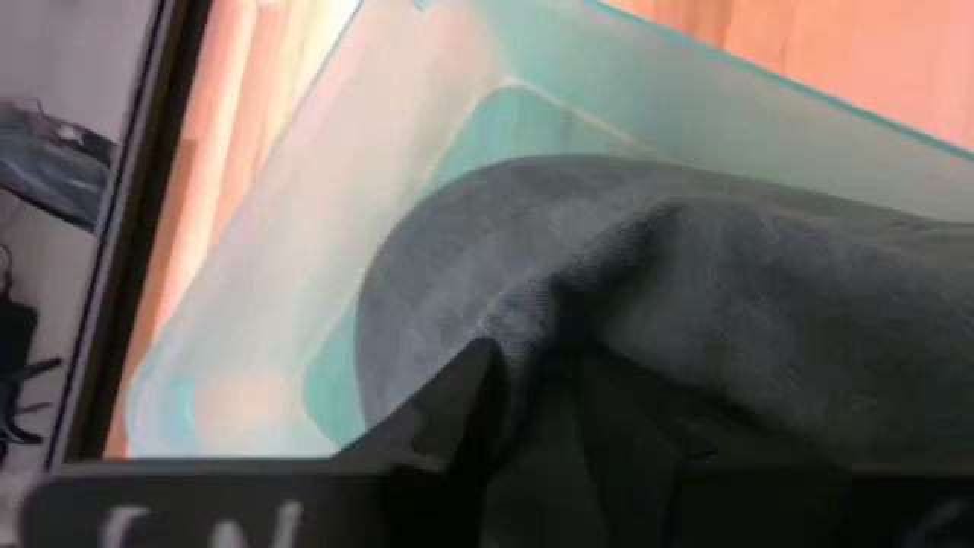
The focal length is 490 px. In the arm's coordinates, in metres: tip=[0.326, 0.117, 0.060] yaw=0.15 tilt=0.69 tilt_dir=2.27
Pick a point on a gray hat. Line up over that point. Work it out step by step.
Gray hat: at (687, 289)
Going straight down, the gripper lands at: (536, 364)
Error right in the image ≈ 0.032 m
Error up in the image ≈ 0.013 m
Image right, in the arm's axes = (cos(yaw), sin(yaw)) = (cos(0.15), sin(0.15)) = (0.989, 0.149)
Image up, in the arm's axes = (-sin(yaw), cos(yaw)) = (-0.149, 0.989)
Move = error right × image right + error up × image up = 0.032 × (0.989, 0.149) + 0.013 × (-0.149, 0.989) = (0.030, 0.018) m
New position = tip + move = (0.326, 0.117) + (0.030, 0.018) = (0.356, 0.135) m
Distance to move = √(0.030² + 0.018²) = 0.035 m
Already lined up (within 0.02 m)? 0.035 ≥ 0.02, so no
